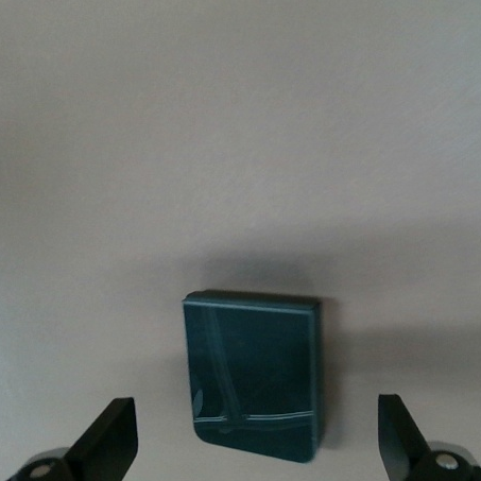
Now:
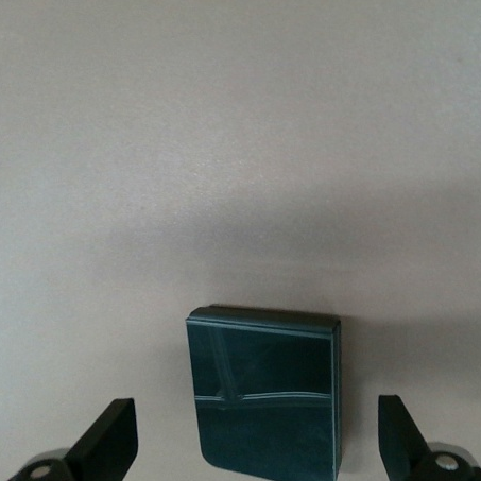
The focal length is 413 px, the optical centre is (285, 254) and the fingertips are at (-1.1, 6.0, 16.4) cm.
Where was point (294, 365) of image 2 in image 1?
[278, 341]
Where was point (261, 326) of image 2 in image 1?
[249, 305]
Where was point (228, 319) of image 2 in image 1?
[221, 299]
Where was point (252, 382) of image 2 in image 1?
[241, 358]
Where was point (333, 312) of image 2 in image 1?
[315, 294]
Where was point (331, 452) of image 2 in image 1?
[312, 425]
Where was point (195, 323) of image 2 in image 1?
[191, 303]
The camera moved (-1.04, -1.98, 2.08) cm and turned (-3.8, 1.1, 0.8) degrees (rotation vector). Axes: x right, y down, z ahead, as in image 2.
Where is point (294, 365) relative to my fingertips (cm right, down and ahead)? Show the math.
In image 1: (278, 341)
Lens distortion: small
Without the rotation = (278, 341) rotated by (3.8, -1.1, -0.8) degrees = (271, 313)
Parallax in y = 313 - 365 = -52 px
Pixels from centre = 313 - 254 = 59 px
Depth = (focal length * move down - pixels from centre * move ahead) / parallax = (413 * (-1.98) - 59 * 2.08) / (-52) = (-817.74 - 122.72) / (-52) = -940.46 / (-52) = 18.1 cm
Right of the camera = (x - centre x) * depth / focal length = (294 - 285) * 18.1 / 413 = 0.4 cm
Down from the camera = (y - centre y) * depth / focal length = (365 - 254) * 18.1 / 413 = 4.9 cm
From the fingertips = (right, down, depth) - fingertips = (0.4, 4.9, 18.1) - (-1.1, 6.0, 16.4) = (1.5, -1.1, 1.7) cm
Between the fingers? no
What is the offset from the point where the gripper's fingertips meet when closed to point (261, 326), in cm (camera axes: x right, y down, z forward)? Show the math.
In image 1: (249, 305)
Lens distortion: small
Without the rotation = (249, 305) rotated by (3.8, -1.1, -0.8) degrees = (242, 278)
Parallax in y = 278 - 326 = -48 px
Pixels from centre = 278 - 254 = 24 px
Depth = (focal length * move down - pixels from centre * move ahead) / parallax = (413 * (-1.98) - 24 * 2.08) / (-48) = (-817.74 - 49.92) / (-48) = -867.66 / (-48) = 18.1 cm
Right of the camera = (x - centre x) * depth / focal length = (261 - 285) * 18.1 / 413 = -1.1 cm
Down from the camera = (y - centre y) * depth / focal length = (326 - 254) * 18.1 / 413 = 3.2 cm
From the fingertips = (right, down, depth) - fingertips = (-1.1, 3.2, 18.1) - (-1.1, 6.0, 16.4) = (0.0, -2.8, 1.7) cm
Between the fingers? no
